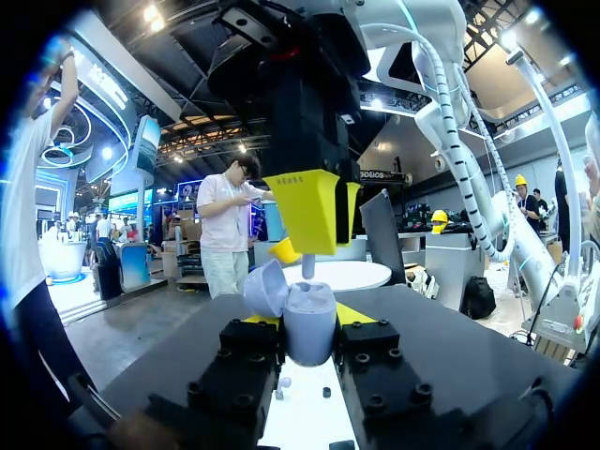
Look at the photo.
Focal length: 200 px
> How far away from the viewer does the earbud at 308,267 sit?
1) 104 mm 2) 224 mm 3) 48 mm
1
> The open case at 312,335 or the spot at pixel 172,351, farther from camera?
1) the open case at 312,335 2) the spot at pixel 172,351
2
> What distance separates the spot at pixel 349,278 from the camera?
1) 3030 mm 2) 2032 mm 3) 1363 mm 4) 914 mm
4
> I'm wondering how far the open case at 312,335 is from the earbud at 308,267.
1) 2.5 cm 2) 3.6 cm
2
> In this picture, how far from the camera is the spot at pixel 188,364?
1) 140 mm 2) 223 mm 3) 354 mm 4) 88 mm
2
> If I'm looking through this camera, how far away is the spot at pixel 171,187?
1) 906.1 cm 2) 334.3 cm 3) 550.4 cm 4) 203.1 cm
3
